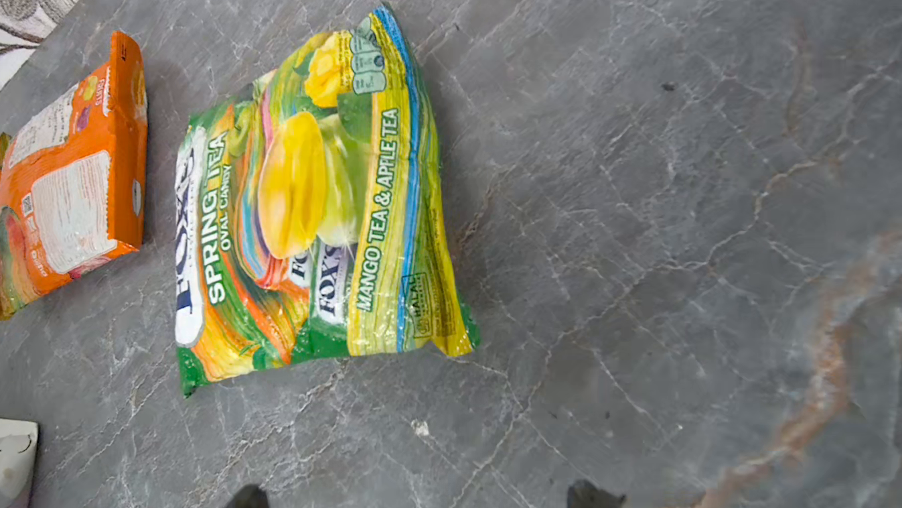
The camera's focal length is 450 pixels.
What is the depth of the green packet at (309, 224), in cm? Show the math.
Real span ≈ 11.5 cm
Opposite edges: (286, 60), (329, 356)
Apparent span = √((329 - 286)² + (356 - 60)²) = 299 px
Distance from the camera = focal length · real span / apparent span = 450 · 11.5 / 299 = 17.3 cm
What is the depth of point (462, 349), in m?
0.144
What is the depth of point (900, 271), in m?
0.114
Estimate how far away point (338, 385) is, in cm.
18.7
